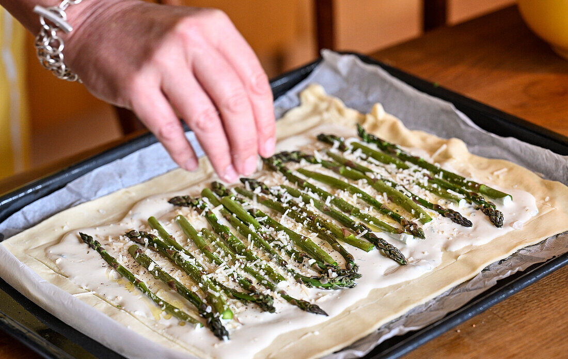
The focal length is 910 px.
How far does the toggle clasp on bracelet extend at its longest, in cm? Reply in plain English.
The longest measurement of the toggle clasp on bracelet is around 2.8 centimetres.
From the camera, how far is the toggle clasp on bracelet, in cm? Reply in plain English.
The camera is separated from the toggle clasp on bracelet by 58.3 centimetres.
